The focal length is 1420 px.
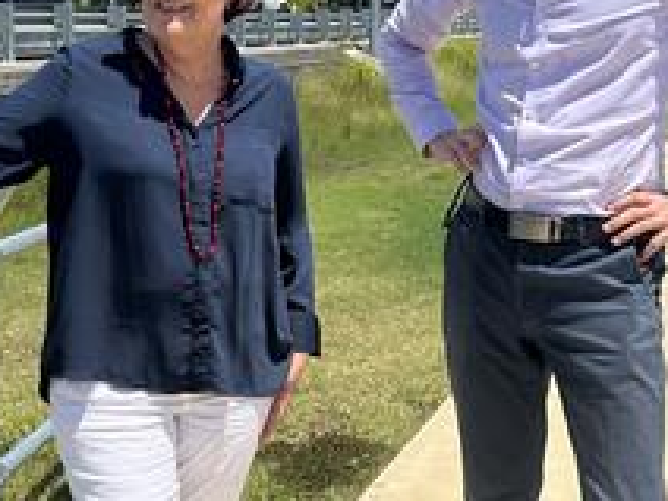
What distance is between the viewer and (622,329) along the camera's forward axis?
2535 millimetres

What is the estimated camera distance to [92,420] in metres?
2.30

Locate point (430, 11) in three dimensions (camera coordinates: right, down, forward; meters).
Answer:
(0.20, -0.51, 2.99)

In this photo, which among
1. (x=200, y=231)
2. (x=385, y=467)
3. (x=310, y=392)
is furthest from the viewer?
(x=310, y=392)

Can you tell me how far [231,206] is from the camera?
235 centimetres

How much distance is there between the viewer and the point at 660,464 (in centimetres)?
263

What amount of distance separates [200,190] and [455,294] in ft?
2.17

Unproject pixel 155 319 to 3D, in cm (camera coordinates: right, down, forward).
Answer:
(-29, 11, 231)

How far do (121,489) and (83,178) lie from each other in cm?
51

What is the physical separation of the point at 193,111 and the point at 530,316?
0.71 metres

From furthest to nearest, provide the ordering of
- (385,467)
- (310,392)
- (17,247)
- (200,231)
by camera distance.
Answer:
(310,392), (385,467), (17,247), (200,231)

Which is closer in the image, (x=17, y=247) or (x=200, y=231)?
(x=200, y=231)

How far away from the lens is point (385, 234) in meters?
9.90

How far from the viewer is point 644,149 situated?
2.56 m

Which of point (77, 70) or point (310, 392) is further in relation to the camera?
point (310, 392)

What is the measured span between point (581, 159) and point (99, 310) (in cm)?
88

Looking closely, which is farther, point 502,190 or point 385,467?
point 385,467

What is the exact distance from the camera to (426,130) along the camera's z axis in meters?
3.05

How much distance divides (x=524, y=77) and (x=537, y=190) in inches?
8.2

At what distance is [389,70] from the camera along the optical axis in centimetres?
321

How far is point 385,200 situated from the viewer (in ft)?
38.3

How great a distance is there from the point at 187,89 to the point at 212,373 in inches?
18.7

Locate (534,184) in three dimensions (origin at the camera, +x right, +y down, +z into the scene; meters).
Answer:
(0.35, -0.12, 2.54)
